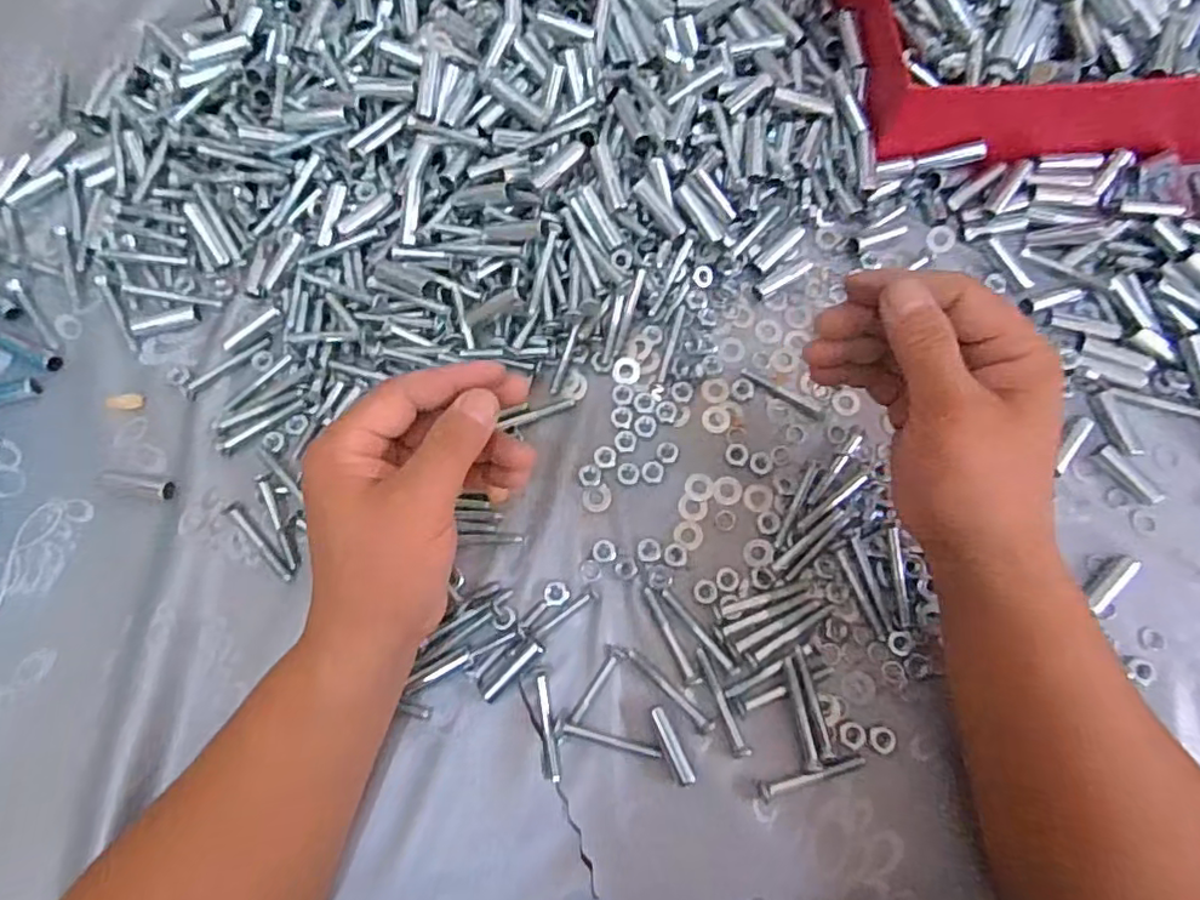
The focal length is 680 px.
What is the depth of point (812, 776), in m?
0.34
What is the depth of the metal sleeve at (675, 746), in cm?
34.6
